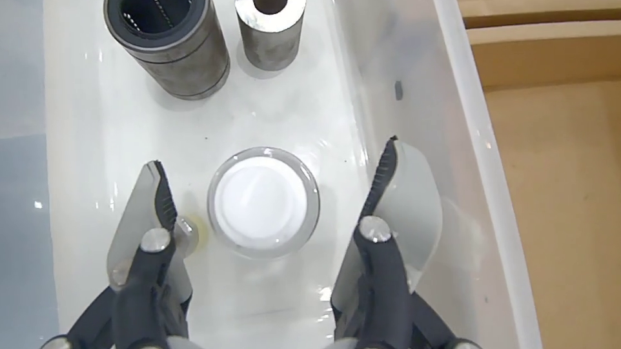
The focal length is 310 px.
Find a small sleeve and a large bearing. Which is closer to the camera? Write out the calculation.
Small sleeve: pixel (267, 29), depth ≈ 16.0 cm
Large bearing: pixel (175, 44), depth ≈ 14.0 cm
Depths: 14.0 < 16.0
Closer to the camera: large bearing
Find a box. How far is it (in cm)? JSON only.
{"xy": [585, 217], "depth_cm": 19.2}
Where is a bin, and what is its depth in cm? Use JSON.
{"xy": [441, 23], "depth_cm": 11.1}
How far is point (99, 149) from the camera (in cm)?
20.5
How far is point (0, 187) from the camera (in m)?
0.12
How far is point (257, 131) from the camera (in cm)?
20.6
